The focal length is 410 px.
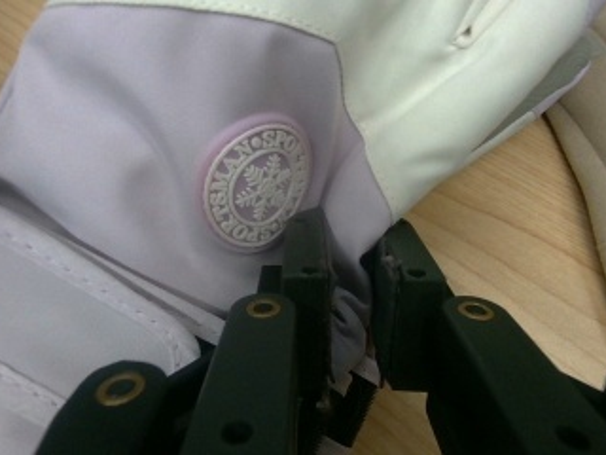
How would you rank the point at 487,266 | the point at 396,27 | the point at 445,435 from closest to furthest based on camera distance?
the point at 445,435 → the point at 396,27 → the point at 487,266

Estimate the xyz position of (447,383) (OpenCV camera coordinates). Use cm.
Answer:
(2.4, 2.6, 6.8)

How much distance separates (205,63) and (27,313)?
6.2cm

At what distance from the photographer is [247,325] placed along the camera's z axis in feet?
0.212

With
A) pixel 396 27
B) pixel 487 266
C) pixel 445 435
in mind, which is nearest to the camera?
pixel 445 435

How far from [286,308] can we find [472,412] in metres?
0.031

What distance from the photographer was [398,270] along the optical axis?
0.080 meters

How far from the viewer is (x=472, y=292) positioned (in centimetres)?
12.9

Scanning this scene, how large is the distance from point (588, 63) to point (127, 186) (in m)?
0.153

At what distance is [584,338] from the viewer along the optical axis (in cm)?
12.3

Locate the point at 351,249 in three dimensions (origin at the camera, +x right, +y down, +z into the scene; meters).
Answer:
(0.011, 0.005, 0.098)

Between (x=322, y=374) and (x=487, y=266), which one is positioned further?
(x=487, y=266)

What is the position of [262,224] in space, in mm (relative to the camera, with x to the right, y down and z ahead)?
(-9, -1, 96)

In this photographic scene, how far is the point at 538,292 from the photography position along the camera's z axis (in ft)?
0.422

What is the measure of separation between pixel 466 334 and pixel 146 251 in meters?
0.067

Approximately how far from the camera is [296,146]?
0.091 metres

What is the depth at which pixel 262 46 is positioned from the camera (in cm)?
8.2

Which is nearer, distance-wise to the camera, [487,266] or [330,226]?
[330,226]

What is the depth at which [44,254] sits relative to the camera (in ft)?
0.271

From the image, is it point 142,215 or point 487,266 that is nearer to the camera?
point 142,215

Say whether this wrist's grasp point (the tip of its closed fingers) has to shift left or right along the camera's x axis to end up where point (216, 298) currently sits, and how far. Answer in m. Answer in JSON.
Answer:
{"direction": "left", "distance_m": 0.030}

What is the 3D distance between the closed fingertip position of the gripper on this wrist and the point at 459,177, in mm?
61

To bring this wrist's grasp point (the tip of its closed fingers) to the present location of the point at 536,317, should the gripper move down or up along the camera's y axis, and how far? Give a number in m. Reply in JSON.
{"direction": "down", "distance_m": 0.021}

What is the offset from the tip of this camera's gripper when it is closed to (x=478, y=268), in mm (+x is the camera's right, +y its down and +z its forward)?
(47, 7, 20)

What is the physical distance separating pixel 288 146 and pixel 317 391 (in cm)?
5.1

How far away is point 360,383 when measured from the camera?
97 mm

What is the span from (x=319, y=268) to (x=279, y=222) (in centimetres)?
2.5
